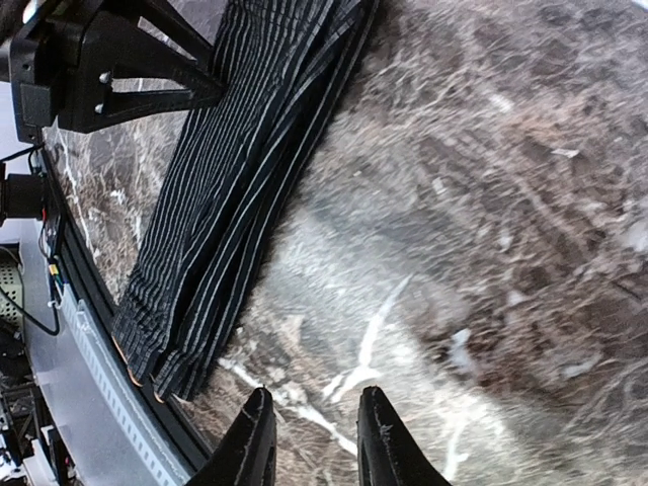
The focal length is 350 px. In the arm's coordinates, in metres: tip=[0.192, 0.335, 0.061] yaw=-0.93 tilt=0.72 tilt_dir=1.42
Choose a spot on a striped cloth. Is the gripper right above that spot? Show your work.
Striped cloth: at (287, 55)
Spot straight below the gripper: (381, 370)
Gap right in the image ≈ -0.035 m
Gap up in the image ≈ 0.142 m
Image right, in the arm's axes = (cos(yaw), sin(yaw)) = (cos(-0.93), sin(-0.93)) = (0.598, -0.802)
Image up, in the arm's axes = (-sin(yaw), cos(yaw)) = (0.802, 0.598)
Move = gap right × image right + gap up × image up = -0.035 × (0.598, -0.802) + 0.142 × (0.802, 0.598) = (0.093, 0.113) m
New position = tip + move = (0.192, 0.335) + (0.093, 0.113) = (0.285, 0.448) m
Distance to move = √(0.093² + 0.113²) = 0.146 m
Lined up (within 0.02 m)? 0.146 ≥ 0.02, so no
